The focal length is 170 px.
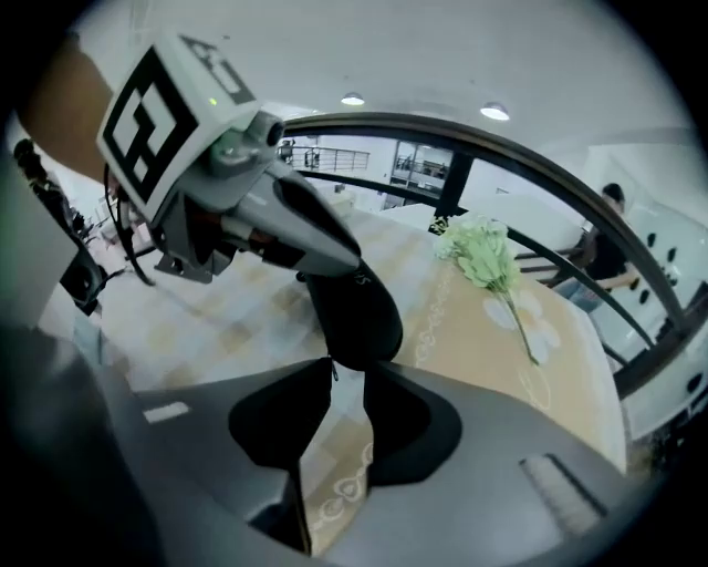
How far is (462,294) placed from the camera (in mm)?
226

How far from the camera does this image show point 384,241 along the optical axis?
323 millimetres

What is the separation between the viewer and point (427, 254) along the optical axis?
303 millimetres

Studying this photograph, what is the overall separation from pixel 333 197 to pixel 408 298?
290 millimetres

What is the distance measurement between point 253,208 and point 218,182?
0.025 m

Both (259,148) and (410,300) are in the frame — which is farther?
(410,300)

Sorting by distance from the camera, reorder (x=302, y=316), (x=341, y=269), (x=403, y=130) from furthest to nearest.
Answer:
(x=403, y=130) → (x=302, y=316) → (x=341, y=269)

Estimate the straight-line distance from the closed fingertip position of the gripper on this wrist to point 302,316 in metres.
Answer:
0.085

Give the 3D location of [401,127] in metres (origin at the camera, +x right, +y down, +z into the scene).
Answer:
(0.139, -0.431, 0.374)

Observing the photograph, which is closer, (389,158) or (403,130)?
(403,130)

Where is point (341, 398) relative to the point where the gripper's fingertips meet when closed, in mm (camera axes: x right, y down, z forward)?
(-2, 44, 12)

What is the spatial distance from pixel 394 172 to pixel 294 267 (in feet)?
20.840

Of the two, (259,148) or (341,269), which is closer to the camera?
(259,148)

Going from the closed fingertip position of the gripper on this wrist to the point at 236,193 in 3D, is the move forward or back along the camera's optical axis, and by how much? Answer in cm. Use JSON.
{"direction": "back", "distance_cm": 3.4}

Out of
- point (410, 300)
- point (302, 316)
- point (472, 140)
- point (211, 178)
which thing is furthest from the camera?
point (472, 140)

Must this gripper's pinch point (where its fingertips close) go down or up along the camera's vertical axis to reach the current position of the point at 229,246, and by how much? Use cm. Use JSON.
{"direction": "up", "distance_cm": 7.7}

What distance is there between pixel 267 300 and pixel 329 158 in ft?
19.222

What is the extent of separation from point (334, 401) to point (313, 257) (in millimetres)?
113

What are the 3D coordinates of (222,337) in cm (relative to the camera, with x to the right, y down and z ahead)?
(-13.4, 6.1, 14.2)

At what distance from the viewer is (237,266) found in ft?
0.744

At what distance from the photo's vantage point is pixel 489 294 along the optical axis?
23.1 centimetres

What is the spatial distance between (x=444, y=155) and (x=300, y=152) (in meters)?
4.473

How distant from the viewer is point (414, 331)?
0.173 metres

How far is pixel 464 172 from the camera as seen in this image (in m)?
0.365

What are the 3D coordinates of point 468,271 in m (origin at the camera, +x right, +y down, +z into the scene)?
(0.198, -0.011, 0.253)

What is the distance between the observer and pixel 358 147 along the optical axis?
16.332ft

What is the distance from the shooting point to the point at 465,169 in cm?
36.0
